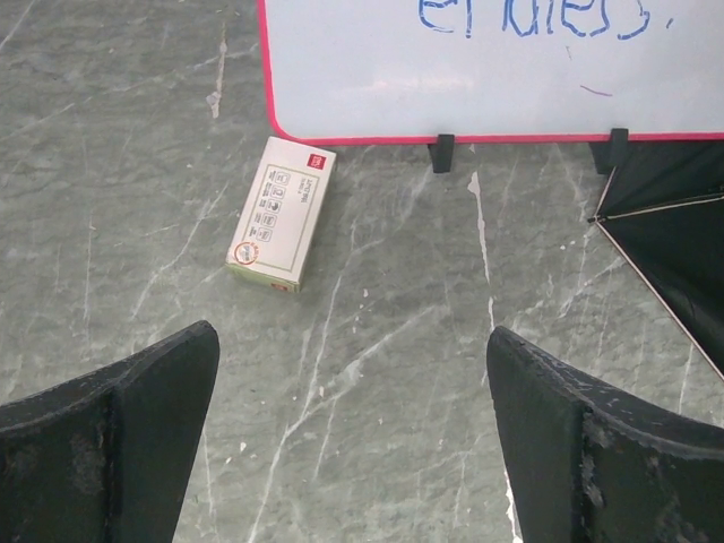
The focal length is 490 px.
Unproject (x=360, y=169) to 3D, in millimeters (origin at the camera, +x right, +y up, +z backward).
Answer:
(-1, 88, -420)

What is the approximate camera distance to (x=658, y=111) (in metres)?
0.403

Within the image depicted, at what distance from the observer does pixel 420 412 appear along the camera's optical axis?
0.364 meters

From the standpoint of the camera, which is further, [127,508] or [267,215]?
[267,215]

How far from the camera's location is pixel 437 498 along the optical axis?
0.347 metres

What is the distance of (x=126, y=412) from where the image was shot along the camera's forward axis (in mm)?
92

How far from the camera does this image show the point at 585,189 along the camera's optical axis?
43.1 cm

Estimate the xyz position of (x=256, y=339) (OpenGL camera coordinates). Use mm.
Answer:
(-80, -52, -371)

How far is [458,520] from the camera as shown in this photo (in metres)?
0.343

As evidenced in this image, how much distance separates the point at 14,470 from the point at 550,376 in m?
0.092

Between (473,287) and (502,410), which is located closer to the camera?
(502,410)

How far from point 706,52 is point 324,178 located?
32.2cm

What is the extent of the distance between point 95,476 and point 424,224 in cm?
34.9

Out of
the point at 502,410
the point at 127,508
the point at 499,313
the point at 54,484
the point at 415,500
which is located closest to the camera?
the point at 54,484

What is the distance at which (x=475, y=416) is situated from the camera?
36.6 cm

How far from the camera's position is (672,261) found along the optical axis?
41.3 cm

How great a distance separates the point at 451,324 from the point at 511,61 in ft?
0.689

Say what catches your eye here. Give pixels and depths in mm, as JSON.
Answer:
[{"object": "small white-red box", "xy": [284, 214], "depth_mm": 365}, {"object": "table", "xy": [351, 351], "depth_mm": 374}]
